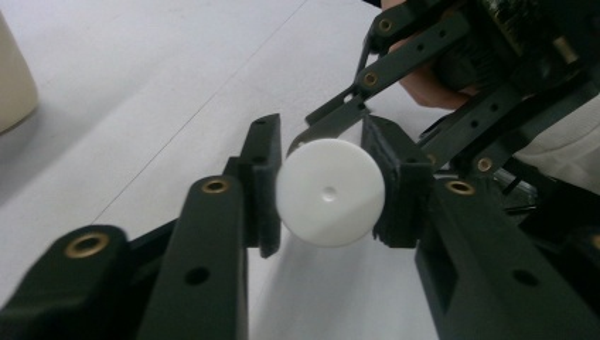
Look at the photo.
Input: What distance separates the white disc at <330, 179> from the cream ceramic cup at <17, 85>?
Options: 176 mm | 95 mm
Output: 176 mm
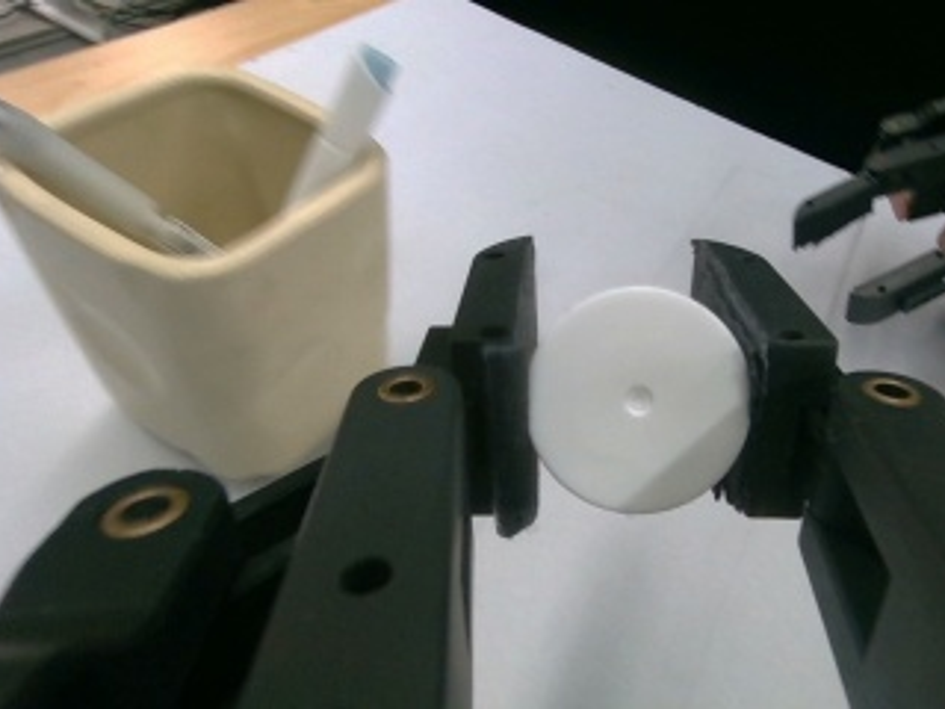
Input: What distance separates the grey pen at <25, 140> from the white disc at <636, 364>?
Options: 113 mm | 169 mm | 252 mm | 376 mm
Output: 169 mm
